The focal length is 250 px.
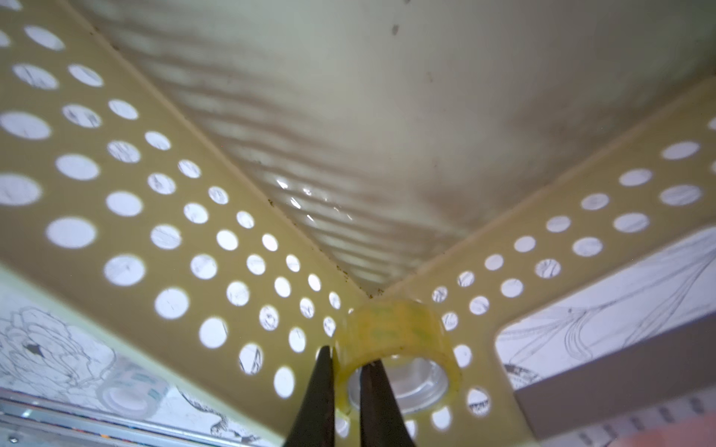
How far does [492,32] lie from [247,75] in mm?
98

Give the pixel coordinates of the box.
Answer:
(194,216)

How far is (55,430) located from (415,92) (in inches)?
17.90

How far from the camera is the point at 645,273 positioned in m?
0.139

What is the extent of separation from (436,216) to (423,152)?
3.3cm

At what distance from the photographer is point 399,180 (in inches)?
4.84

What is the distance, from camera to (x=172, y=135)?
11.7 cm

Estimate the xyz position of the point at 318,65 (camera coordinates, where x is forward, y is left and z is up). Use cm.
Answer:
(10.2, 1.3, 5.8)

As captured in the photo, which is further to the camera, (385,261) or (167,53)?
(385,261)

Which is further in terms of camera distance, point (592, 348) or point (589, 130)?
point (592, 348)

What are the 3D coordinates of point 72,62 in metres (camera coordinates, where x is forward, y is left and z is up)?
(0.103, 0.115, 0.060)

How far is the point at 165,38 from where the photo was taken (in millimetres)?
102

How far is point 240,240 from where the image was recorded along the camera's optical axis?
5.23 inches

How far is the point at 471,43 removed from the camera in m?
0.096

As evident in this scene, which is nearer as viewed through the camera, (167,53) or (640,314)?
(167,53)

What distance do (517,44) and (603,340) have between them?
0.596 feet

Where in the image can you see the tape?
(395, 340)

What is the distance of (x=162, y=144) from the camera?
0.385 feet

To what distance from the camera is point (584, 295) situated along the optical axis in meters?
0.149
